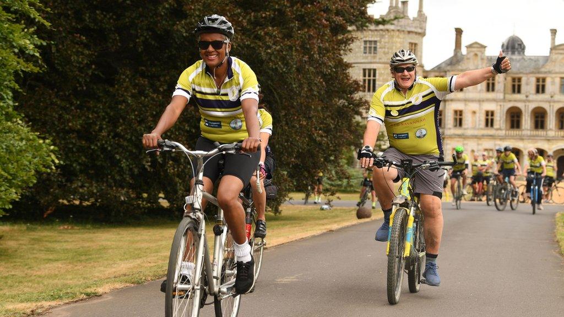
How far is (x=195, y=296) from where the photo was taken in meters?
5.10

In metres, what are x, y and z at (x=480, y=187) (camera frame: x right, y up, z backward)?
(8.40, -1.25, -32.69)

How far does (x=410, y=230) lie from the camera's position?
23.5 feet

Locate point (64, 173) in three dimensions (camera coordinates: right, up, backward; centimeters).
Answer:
(-488, -33, -1727)

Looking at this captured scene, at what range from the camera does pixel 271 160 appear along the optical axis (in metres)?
8.34

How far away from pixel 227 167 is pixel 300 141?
12.5 m

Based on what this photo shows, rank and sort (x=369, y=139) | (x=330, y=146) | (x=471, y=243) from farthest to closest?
(x=330, y=146)
(x=471, y=243)
(x=369, y=139)

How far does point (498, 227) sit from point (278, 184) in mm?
5153

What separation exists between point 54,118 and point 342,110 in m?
10.4

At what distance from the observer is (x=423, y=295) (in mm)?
7723

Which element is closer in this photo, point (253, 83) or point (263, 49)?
point (253, 83)

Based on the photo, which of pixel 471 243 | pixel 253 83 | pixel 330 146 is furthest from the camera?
pixel 330 146

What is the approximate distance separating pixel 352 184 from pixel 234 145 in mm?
41424

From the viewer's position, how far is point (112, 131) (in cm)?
1639

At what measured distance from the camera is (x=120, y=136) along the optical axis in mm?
16375

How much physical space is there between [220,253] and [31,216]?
14.1 m

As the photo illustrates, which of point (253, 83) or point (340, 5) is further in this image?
point (340, 5)

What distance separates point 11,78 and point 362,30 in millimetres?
18718

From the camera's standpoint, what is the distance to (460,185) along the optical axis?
25.4m

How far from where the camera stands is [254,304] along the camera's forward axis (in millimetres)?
7004

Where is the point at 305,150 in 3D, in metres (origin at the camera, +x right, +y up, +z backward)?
(0.59, 0.20, -19.50)

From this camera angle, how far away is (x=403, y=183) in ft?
24.0

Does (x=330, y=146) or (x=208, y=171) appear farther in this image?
(x=330, y=146)
